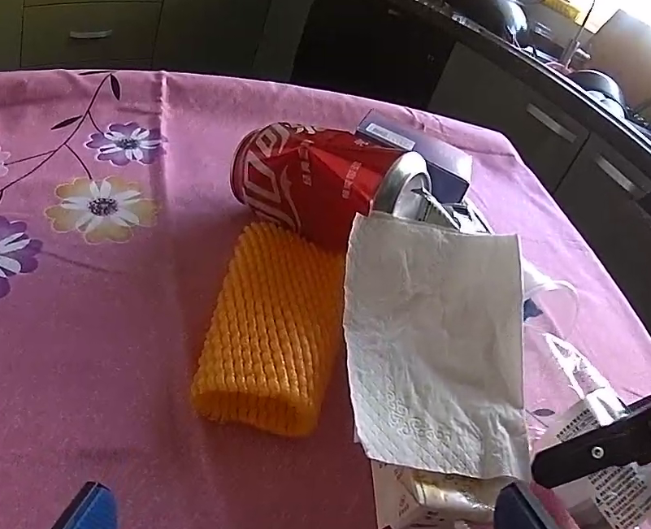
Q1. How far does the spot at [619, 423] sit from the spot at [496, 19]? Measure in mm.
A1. It comes to 1224 millimetres.

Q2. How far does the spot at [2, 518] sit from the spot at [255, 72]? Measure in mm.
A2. It comes to 1905 millimetres.

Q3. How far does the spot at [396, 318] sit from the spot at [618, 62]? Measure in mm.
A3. It comes to 1405 millimetres.

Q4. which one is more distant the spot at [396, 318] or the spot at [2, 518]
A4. The spot at [396, 318] lies farther out.

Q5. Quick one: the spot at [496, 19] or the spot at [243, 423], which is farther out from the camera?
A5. Farther: the spot at [496, 19]

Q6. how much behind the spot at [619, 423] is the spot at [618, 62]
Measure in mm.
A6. Estimated 1022 millimetres.

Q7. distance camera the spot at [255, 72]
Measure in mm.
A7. Approximately 1844 millimetres.

